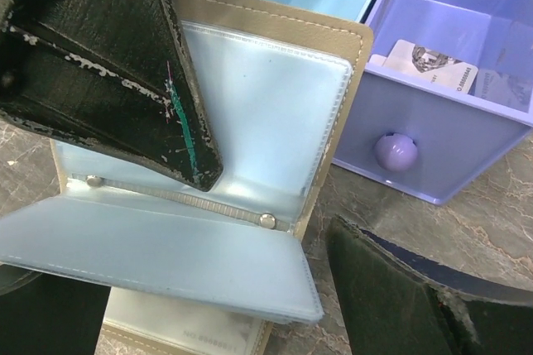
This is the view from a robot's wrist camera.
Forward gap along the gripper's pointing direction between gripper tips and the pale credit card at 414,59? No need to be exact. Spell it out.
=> One hundred thirty millimetres.
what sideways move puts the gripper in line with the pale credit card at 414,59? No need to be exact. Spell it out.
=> One hundred twenty-seven millimetres right.
